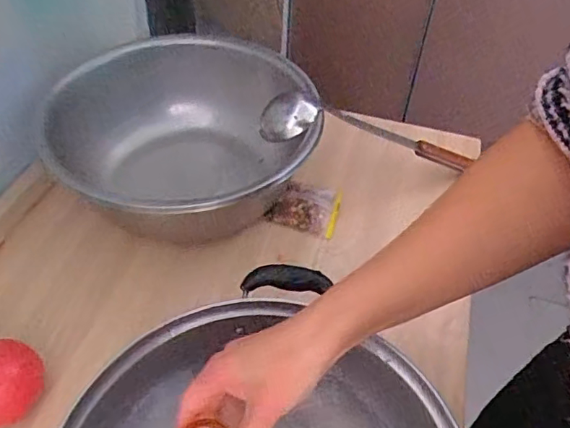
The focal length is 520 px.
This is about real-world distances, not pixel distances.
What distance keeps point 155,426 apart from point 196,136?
370 millimetres

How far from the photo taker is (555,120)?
0.297 m

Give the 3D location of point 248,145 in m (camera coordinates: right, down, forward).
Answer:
(-0.045, -0.084, 0.642)

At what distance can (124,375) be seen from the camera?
37.8cm

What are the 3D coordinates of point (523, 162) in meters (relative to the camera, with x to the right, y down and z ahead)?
(0.143, -0.031, 0.311)

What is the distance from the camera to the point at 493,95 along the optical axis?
159.1 cm

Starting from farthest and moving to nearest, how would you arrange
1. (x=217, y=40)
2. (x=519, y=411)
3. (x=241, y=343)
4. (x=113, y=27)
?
(x=113, y=27) > (x=217, y=40) > (x=519, y=411) > (x=241, y=343)

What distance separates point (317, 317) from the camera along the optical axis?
1.087ft

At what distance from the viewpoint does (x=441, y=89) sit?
1.564 meters

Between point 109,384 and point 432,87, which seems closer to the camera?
point 109,384

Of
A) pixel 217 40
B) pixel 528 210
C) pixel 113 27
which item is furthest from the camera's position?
pixel 113 27

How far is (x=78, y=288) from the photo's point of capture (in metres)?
0.499

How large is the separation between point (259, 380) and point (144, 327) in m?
0.216

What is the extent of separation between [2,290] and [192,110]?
28.8 cm

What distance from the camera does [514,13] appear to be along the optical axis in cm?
143.9

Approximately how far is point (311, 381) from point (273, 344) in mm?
34

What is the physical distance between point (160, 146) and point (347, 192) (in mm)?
237

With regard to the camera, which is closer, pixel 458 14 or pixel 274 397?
pixel 274 397

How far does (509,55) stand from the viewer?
4.997 feet

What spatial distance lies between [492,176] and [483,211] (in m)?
0.023

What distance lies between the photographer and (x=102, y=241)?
51.8 centimetres

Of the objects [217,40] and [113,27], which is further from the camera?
[113,27]

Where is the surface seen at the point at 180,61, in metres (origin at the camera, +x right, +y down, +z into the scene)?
(-0.122, -0.179, 0.609)
